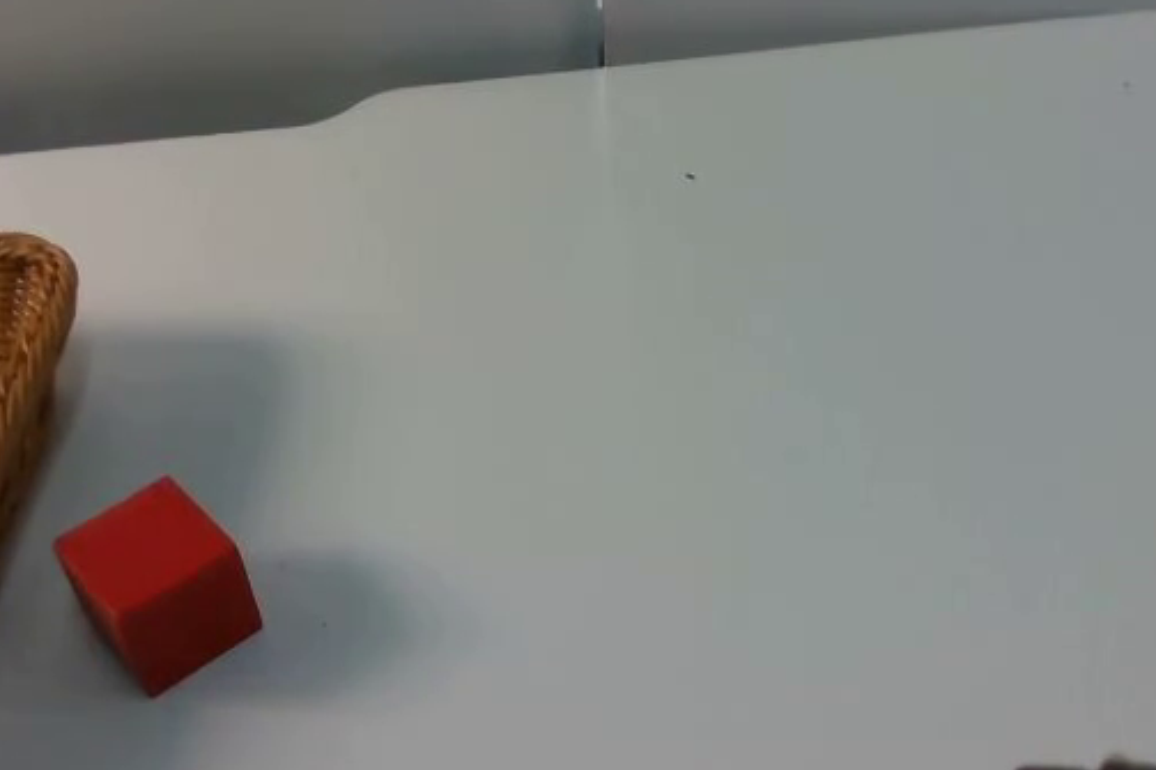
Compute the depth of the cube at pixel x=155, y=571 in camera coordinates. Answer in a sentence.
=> The camera is separated from the cube at pixel x=155, y=571 by 49.9 cm.
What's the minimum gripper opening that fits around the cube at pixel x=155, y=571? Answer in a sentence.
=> The physical width of the cube at pixel x=155, y=571 comes out to 5.7 cm.
